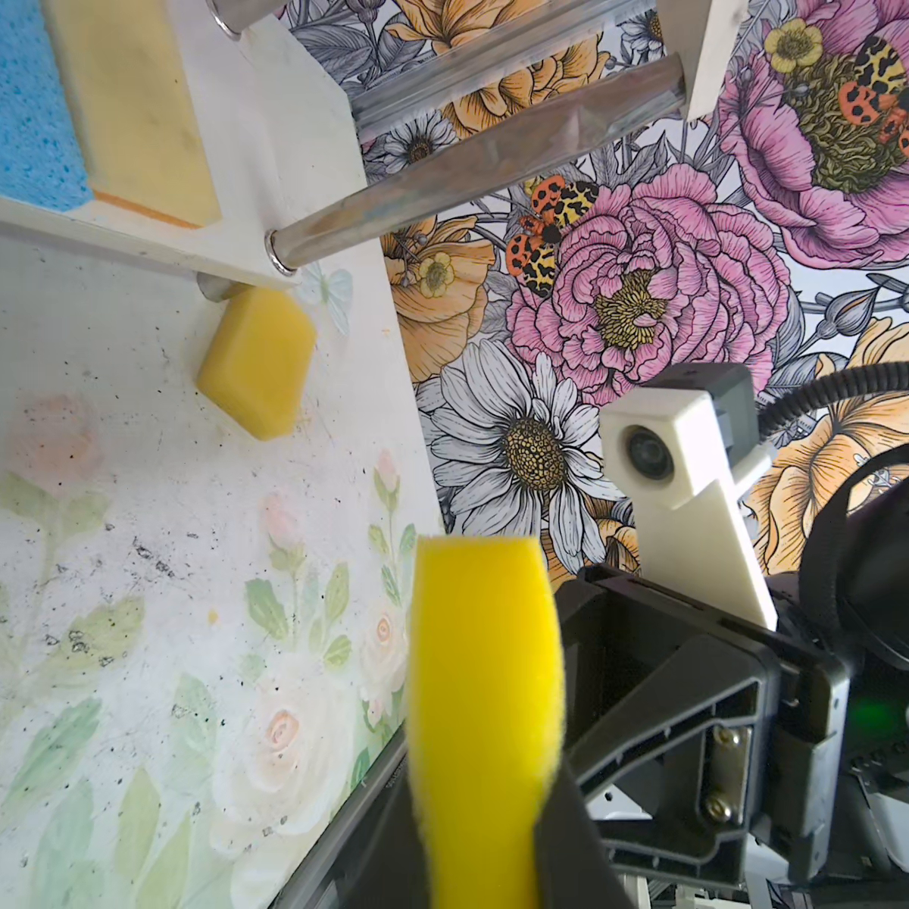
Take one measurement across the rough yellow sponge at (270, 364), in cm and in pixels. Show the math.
True span: about 7.2 cm
Edge pixels: (212, 340), (305, 379)
Span in pixels = sqrt((305 - 212)^2 + (379 - 340)^2) = 101 px
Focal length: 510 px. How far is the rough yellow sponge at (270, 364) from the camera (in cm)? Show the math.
Distance = focal length * true span / span in pixels = 510 * 7.2 / 101 = 36.4 cm
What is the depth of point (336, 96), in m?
0.660
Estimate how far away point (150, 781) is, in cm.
26.4
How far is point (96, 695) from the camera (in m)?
0.249
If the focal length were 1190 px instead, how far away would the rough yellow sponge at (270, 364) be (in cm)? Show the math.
Distance = focal length * true span / span in pixels = 1190 * 7.2 / 101 = 84.8 cm
